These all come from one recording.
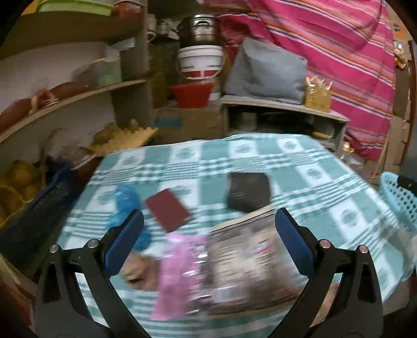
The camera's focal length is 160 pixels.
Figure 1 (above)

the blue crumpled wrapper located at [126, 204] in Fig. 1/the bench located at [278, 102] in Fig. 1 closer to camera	the blue crumpled wrapper
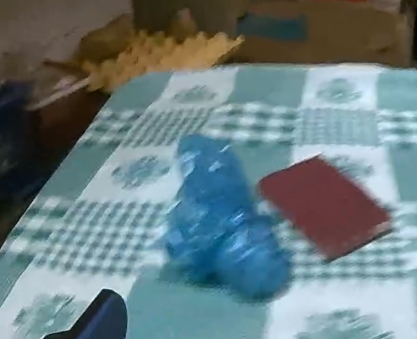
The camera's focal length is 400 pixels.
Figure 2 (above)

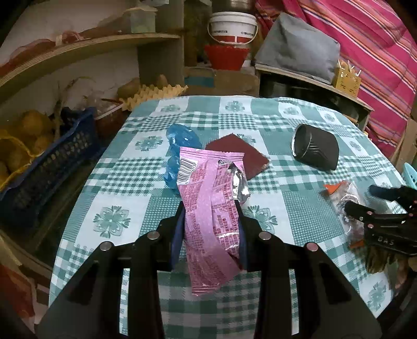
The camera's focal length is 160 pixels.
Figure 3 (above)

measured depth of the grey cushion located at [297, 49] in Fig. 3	59.6 centimetres
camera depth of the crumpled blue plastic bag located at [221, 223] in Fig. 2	20.4 centimetres
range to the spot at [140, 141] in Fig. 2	35.8 centimetres
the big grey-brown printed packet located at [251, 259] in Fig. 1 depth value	13.6 centimetres
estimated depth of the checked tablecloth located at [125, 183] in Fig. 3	19.1 centimetres
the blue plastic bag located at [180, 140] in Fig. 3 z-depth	20.7 centimetres
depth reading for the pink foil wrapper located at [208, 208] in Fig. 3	10.1 centimetres
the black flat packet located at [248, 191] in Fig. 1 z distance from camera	23.8 centimetres
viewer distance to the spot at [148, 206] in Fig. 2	27.9 centimetres
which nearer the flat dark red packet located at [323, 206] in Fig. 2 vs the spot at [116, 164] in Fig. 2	the flat dark red packet located at [323, 206] in Fig. 2
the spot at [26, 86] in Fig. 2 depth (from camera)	40.8 centimetres
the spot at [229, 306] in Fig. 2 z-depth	19.9 centimetres
